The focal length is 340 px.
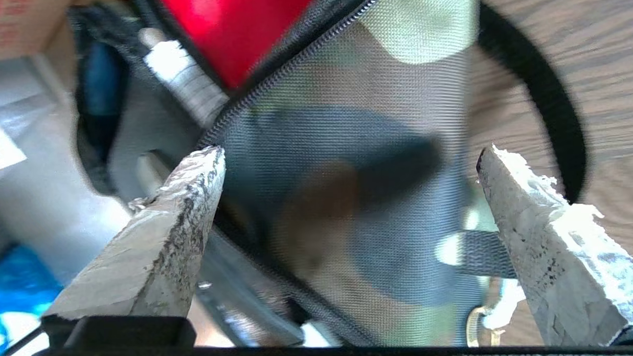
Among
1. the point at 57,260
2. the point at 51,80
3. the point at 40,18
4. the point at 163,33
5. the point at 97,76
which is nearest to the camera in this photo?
the point at 163,33

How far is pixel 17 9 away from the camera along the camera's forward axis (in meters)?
0.399

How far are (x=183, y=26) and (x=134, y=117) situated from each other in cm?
8.4

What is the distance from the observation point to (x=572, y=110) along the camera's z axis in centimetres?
20.5

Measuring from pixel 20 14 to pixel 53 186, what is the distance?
61.7 cm

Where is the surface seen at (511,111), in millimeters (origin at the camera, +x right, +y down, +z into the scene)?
(137, -47, 233)

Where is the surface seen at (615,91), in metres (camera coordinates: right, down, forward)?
(0.179, -0.052, 0.197)

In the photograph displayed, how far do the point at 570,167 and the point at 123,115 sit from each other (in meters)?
0.301

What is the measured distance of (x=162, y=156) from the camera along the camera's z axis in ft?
0.739

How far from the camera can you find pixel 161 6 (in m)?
0.170

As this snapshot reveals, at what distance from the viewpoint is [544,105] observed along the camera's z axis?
0.710 ft

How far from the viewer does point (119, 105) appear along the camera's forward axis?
232 mm

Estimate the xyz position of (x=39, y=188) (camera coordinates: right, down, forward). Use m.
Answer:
(-0.785, 0.031, 0.968)

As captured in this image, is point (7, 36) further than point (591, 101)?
Yes

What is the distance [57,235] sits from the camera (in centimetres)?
112.1

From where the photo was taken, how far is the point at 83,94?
0.734ft

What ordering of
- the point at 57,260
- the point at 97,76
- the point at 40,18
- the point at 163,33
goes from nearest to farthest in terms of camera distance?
the point at 163,33 < the point at 97,76 < the point at 40,18 < the point at 57,260

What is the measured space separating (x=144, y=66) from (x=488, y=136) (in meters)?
0.231

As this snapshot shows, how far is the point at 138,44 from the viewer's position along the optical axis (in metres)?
0.170

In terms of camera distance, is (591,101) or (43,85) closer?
(591,101)

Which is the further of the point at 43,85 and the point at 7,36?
the point at 43,85

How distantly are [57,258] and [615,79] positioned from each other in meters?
1.624

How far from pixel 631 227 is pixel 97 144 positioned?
0.389 meters
